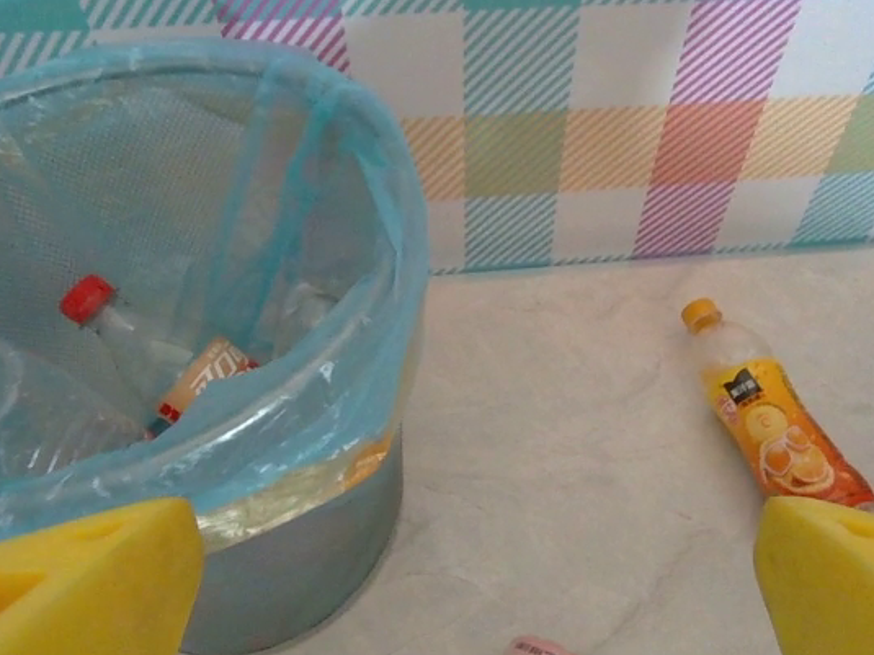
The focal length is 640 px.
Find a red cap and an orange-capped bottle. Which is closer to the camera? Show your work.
Red cap: at (92, 291), depth: about 38.7 cm
Orange-capped bottle: at (793, 458), depth: about 44.0 cm
Compare the depths: 38.7 < 44.0
Closer: red cap
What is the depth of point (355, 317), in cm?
22.9
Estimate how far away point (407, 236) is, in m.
0.26
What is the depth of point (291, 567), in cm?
32.9
